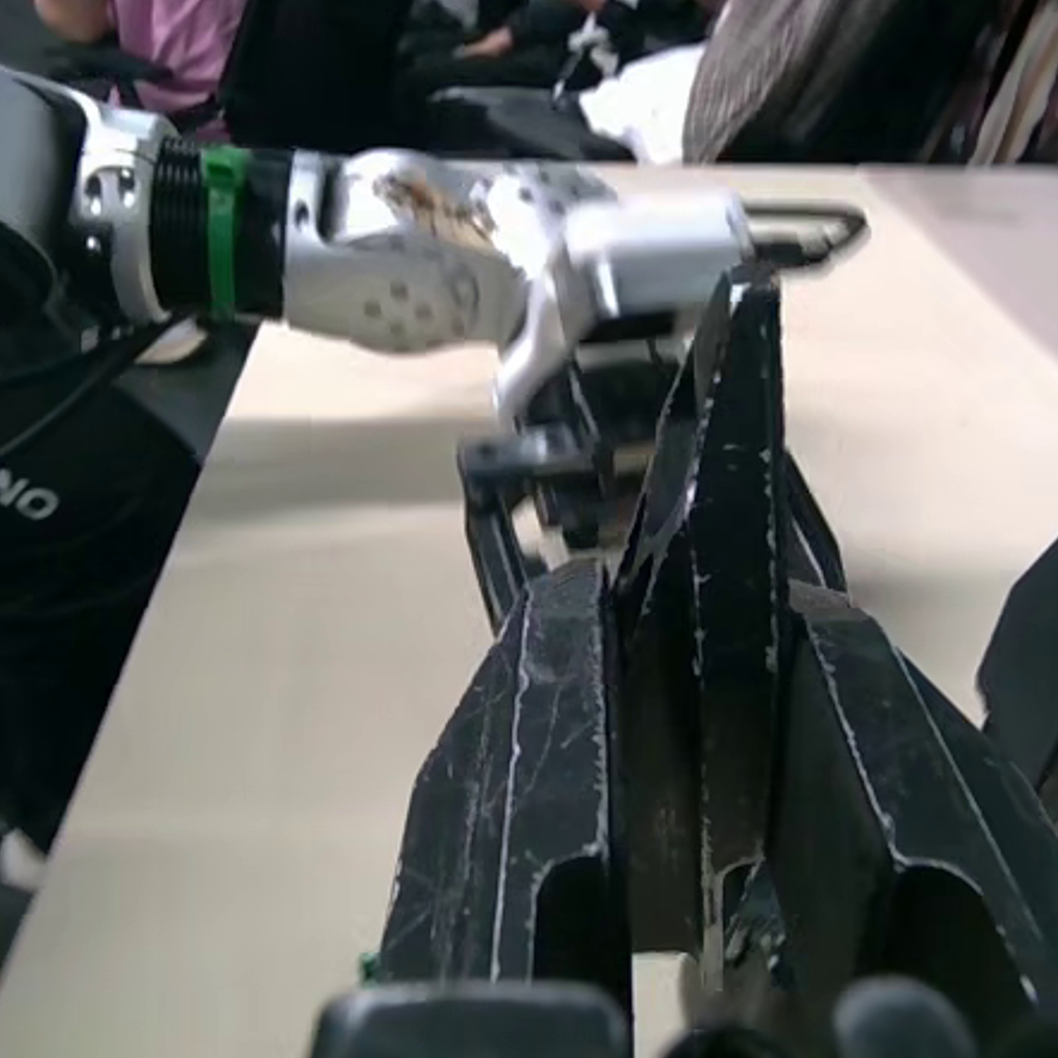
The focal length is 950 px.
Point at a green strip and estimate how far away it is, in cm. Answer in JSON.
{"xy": [226, 163], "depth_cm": 29.3}
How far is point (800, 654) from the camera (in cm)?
7.8
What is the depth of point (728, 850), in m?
0.079
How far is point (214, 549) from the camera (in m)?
0.316
